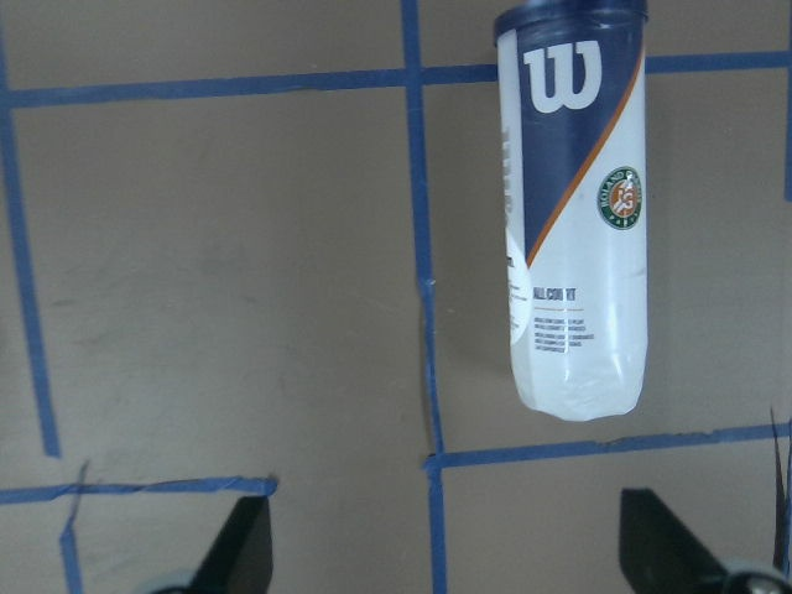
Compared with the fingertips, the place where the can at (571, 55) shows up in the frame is higher.
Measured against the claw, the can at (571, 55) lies right.
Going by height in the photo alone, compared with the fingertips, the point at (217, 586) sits lower.
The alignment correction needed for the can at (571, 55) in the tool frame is 6.8 cm to the right and 16.1 cm up.
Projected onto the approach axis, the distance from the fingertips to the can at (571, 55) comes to 12.9 cm.
